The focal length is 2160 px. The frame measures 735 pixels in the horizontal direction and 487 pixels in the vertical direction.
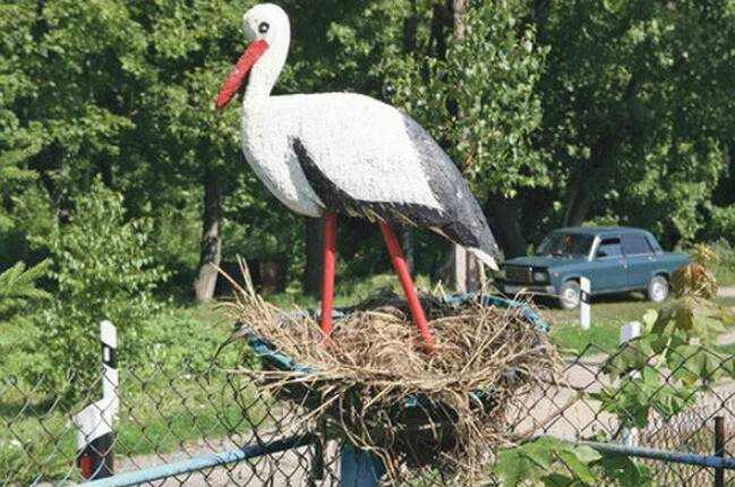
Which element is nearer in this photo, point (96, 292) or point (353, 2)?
point (96, 292)

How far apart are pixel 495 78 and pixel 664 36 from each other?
12128 mm

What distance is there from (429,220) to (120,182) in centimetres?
3489

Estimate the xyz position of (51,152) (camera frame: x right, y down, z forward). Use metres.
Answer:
(-5.69, -1.64, 38.90)

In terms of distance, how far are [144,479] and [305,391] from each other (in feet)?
1.49

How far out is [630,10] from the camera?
128ft

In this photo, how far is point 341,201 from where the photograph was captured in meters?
6.53

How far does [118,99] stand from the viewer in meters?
37.7

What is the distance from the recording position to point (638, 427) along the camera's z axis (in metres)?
5.52

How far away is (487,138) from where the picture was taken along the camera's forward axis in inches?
1045

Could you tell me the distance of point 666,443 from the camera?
8379 millimetres

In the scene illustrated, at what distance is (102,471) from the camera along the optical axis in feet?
23.1

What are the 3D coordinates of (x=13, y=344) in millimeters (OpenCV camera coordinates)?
(-2116, 605, 12900)

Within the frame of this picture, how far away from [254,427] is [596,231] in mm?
33904

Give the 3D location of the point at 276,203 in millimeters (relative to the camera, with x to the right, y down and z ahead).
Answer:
(-1846, -819, 44016)

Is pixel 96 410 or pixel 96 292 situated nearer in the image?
pixel 96 410

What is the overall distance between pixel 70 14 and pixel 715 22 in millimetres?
13543

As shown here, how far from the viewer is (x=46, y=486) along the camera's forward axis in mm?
13337

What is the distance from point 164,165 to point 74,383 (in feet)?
74.0

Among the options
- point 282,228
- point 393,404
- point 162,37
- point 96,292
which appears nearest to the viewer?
point 393,404

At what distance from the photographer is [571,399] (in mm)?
5661

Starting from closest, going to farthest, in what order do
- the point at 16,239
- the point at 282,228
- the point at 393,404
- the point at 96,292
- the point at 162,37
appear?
the point at 393,404 < the point at 96,292 < the point at 162,37 < the point at 16,239 < the point at 282,228

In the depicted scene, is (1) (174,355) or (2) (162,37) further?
(2) (162,37)
